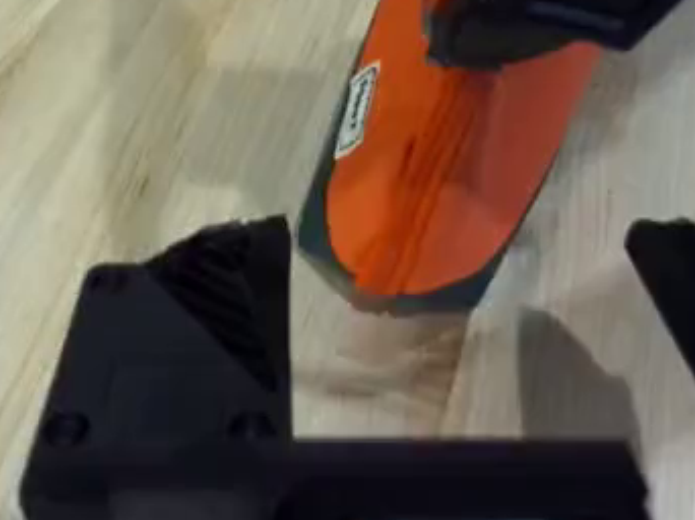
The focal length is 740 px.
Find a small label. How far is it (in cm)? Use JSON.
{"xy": [350, 139], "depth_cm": 26.4}
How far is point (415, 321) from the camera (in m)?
0.292
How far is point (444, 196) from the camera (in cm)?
23.3
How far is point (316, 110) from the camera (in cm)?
33.5
